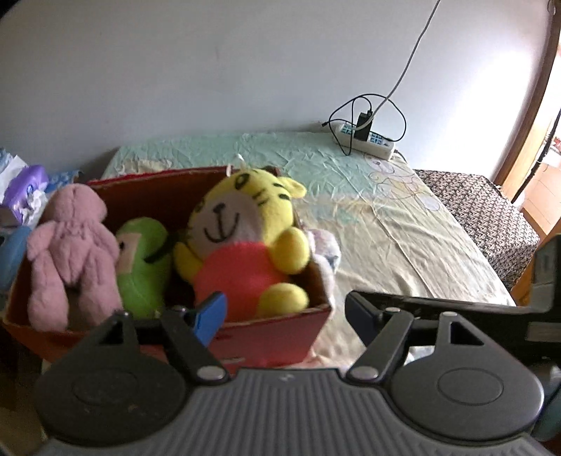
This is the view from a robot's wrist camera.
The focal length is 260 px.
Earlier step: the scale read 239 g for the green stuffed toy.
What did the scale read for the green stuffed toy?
239 g
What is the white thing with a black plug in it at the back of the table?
It is a power strip.
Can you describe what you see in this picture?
A dark red open box holding several stuffed toys sits by a table with a pale patterned cover, with a power strip and cables near the wall and black gripper parts in the foreground.
Depth reading at the pink plush located at column 70, row 245?
159 millimeters
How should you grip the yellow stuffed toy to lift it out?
Close gently around its soft body and lift it straight up, clear of the box's sides.
